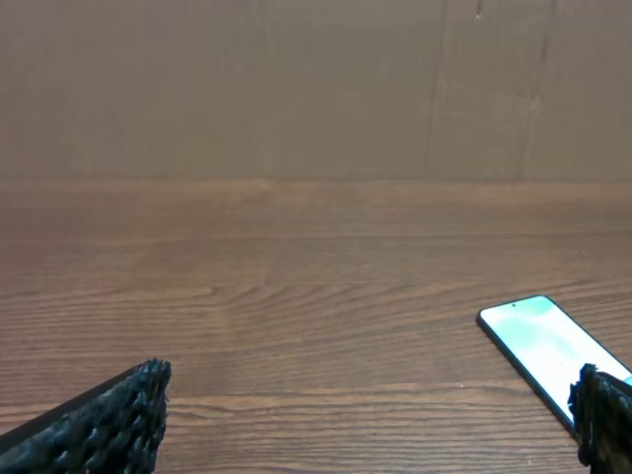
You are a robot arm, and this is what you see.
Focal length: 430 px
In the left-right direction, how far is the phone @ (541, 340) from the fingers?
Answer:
13 cm to the right
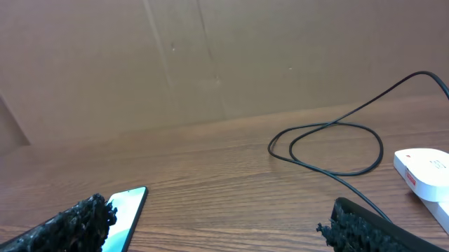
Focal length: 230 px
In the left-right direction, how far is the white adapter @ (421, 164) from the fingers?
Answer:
25 cm to the right
